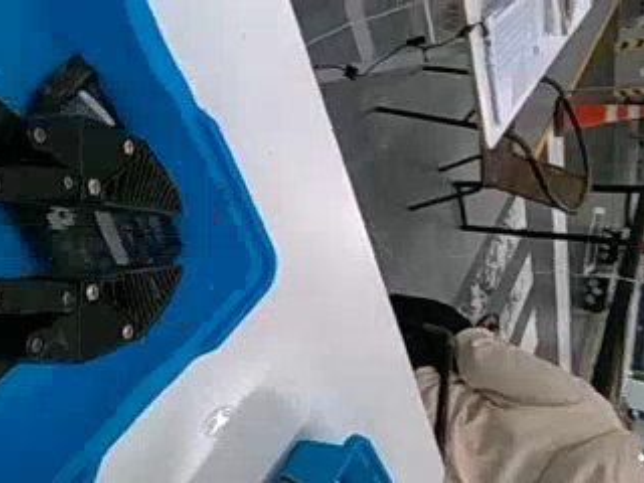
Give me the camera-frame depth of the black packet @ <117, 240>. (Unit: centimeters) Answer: 25.4 centimeters
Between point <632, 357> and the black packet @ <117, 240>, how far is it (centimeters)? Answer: 181.8 centimeters
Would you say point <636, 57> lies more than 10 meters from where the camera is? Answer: No
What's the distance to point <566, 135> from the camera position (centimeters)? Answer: 466.2 centimeters
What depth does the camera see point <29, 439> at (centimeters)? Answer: 22.9 centimeters
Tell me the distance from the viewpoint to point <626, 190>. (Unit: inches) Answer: 80.6 inches
